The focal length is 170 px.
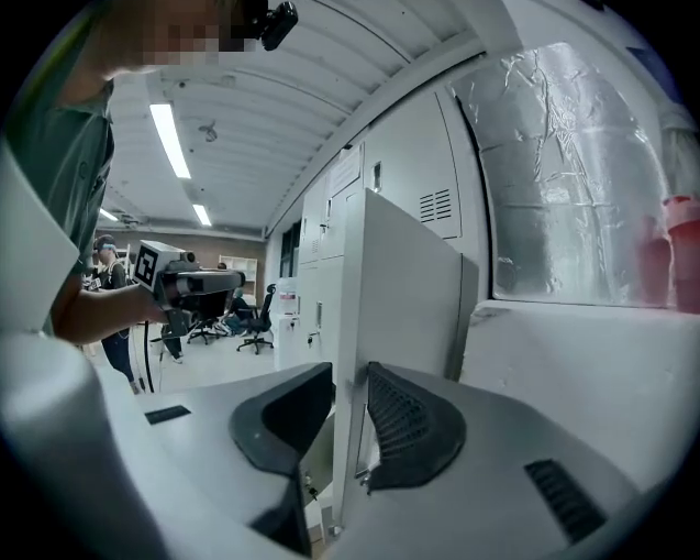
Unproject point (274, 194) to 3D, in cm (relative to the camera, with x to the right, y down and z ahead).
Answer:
(-141.7, -160.9, 277.6)

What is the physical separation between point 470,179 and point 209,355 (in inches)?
139.80

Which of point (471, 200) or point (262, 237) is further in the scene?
point (262, 237)

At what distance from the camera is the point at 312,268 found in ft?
2.572

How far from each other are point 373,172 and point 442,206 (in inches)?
10.88

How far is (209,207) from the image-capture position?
293.3 cm

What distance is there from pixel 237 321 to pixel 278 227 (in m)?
2.383

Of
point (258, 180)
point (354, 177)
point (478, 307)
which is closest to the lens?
point (478, 307)

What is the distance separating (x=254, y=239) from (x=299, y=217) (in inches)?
75.66

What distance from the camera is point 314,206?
824 mm

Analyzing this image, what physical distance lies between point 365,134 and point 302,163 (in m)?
1.148

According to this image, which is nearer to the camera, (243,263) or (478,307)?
(478,307)

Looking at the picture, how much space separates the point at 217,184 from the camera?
2.181 metres

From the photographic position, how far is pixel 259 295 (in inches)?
176.92

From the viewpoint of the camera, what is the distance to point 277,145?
1.612m

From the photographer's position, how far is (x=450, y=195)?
0.903ft

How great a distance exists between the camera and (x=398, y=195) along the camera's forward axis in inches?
15.03

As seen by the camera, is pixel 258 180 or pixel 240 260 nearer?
pixel 258 180

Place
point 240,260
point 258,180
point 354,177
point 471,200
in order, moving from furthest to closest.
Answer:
point 240,260 → point 258,180 → point 354,177 → point 471,200

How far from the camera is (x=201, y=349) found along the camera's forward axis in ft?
7.536

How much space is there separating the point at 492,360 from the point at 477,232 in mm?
202

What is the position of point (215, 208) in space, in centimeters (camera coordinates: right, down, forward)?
(-304.3, -163.5, 303.0)

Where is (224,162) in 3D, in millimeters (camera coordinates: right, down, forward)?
(-1742, -1646, 1718)
